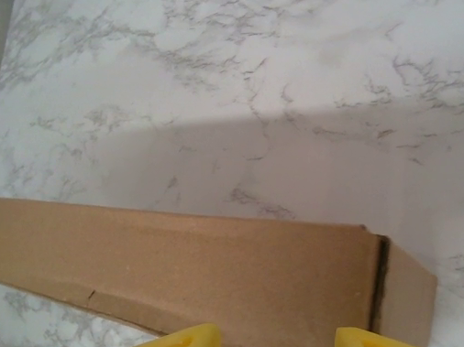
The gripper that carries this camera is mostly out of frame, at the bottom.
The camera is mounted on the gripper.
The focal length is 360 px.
[request] The cardboard at (x=279, y=284): nearer than 75 millimetres to the end effector's fingertips? Yes or no?
[reply] yes
